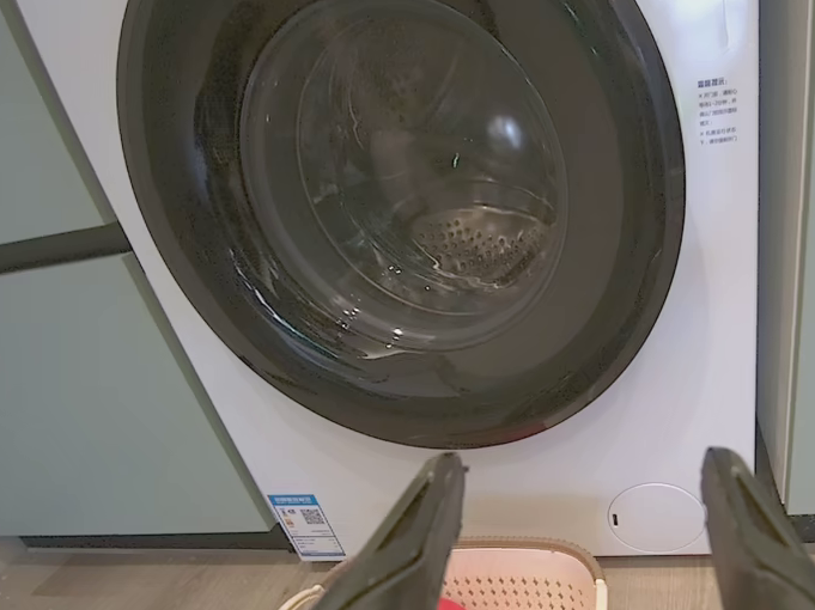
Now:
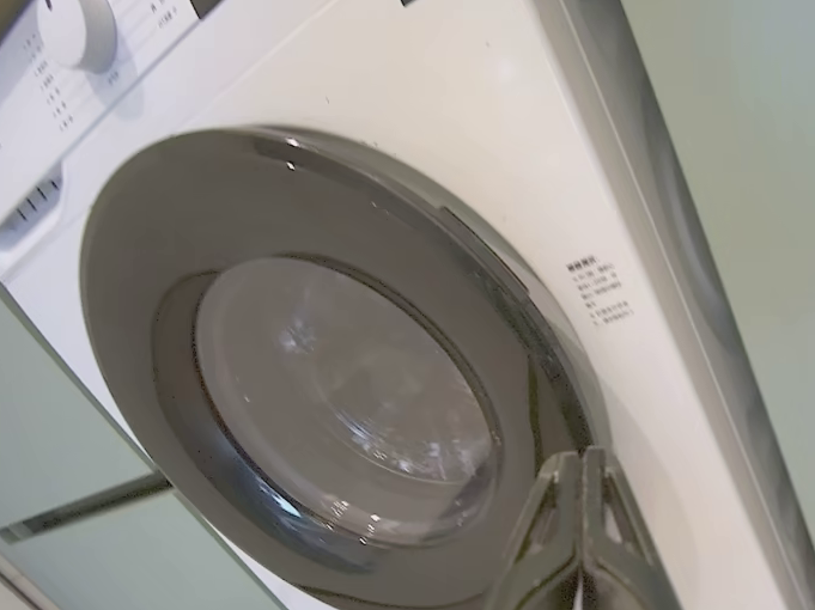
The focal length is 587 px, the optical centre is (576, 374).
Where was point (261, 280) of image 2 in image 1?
[361, 25]
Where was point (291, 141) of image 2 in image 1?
out of view
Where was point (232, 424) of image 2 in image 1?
[248, 184]
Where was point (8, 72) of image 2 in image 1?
out of view
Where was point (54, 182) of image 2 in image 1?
out of view
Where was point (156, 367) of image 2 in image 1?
[191, 91]
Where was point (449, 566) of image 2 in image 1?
[463, 370]
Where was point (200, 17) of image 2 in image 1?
out of view
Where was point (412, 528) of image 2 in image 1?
[421, 334]
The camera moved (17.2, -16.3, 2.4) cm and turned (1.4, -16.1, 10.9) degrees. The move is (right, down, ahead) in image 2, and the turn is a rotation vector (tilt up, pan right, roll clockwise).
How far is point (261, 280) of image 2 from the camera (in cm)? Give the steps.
In image 1: (361, 25)
Lens distortion: small
Corrected for the turn = (361, 25) rotated by (-1.4, 16.1, -10.9) degrees = (481, 96)
Disparity in x = 481 - 261 = 220 px
Pixels from centre = 481 - 576 = -95 px
Depth = (focal length * move right - pixels from centre * move ahead) / disparity = (587 * 17.2 - (-95) * 2.4) / 220 = (10096.4 - (-228)) / 220 = 10324.4 / 220 = 46.9 cm
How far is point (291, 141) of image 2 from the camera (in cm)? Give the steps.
In image 1: out of view, so can't triangulate
Depth ~ 36.1 cm
